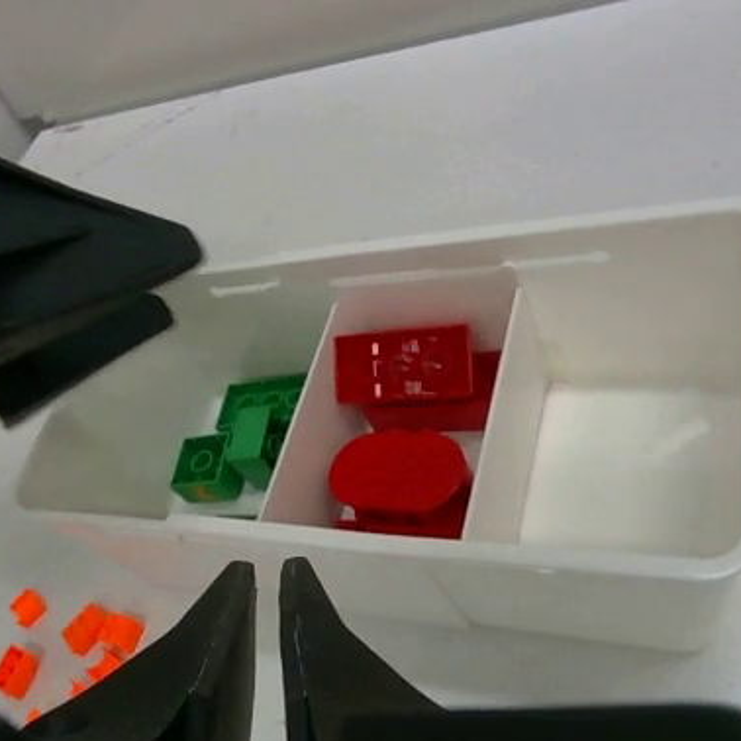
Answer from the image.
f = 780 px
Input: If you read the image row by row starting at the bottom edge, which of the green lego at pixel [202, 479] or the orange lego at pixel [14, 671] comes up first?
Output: The orange lego.
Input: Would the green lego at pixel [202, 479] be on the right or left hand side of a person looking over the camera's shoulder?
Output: Left.
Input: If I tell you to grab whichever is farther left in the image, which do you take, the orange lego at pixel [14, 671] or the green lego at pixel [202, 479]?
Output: The orange lego.
